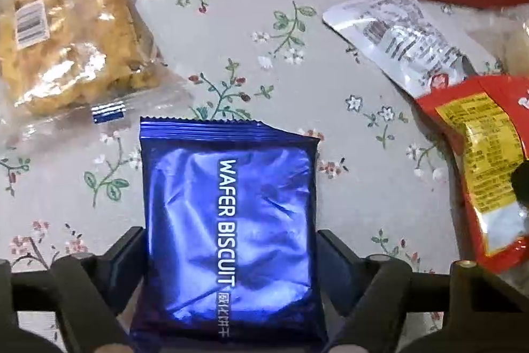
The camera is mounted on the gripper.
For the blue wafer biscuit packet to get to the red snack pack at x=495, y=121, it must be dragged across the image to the right.
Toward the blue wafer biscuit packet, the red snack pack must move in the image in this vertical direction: down.
